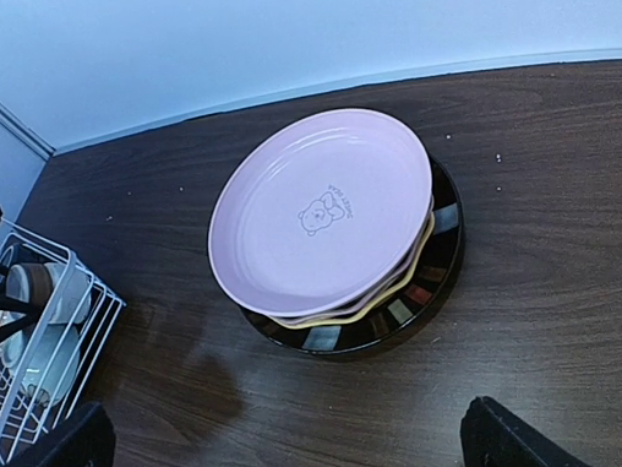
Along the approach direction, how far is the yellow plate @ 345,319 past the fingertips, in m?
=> 0.179m
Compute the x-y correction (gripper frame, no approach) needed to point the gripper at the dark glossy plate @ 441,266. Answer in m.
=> right by 0.120m, then down by 0.074m
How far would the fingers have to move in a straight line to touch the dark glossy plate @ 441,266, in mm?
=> 243mm
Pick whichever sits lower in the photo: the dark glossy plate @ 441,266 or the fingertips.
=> the fingertips
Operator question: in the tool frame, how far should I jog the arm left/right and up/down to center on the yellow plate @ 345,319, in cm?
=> right by 4.5cm, then down by 10.7cm
